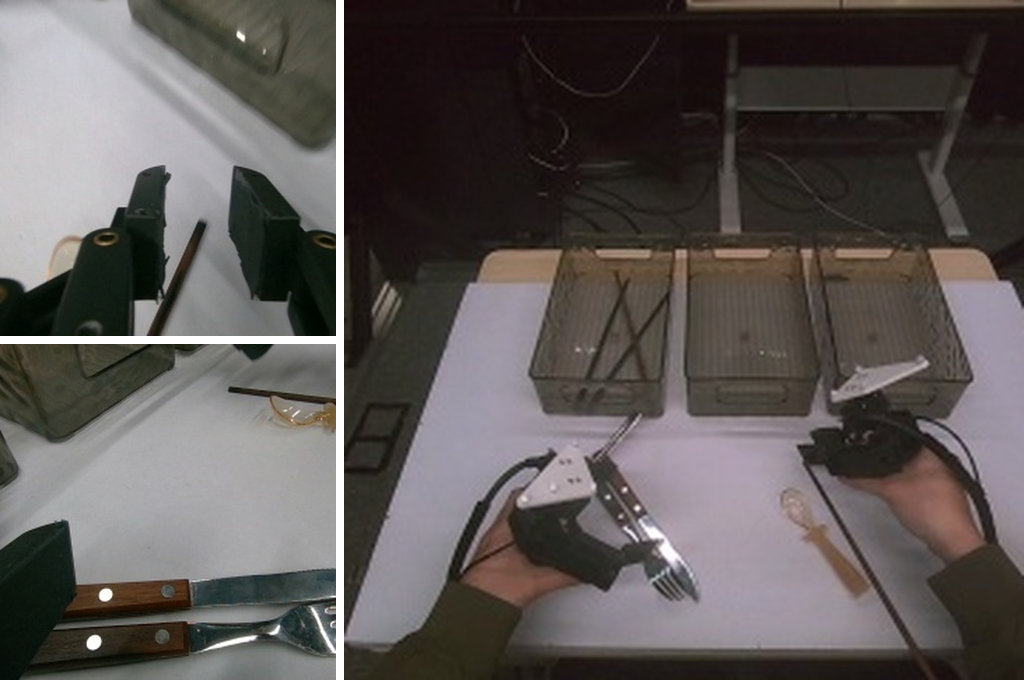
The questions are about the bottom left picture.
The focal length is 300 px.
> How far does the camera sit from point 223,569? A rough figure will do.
Somewhere near 15 cm.
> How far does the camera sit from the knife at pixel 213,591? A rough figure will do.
Somewhere near 14 cm.
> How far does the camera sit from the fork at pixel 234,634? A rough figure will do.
Somewhere near 13 cm.
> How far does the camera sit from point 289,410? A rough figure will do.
Somewhere near 25 cm.
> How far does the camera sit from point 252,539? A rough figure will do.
Somewhere near 16 cm.
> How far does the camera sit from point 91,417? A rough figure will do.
Somewhere near 23 cm.
